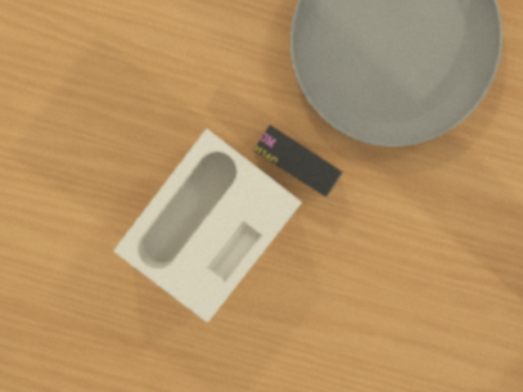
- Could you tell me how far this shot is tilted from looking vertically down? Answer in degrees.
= 3
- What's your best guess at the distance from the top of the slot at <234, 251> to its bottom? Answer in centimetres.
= 0.8
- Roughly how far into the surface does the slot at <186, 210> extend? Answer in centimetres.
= 3.1
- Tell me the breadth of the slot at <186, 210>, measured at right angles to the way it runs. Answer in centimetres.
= 2.8
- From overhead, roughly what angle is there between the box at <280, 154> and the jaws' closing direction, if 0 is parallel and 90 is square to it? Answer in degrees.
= 32
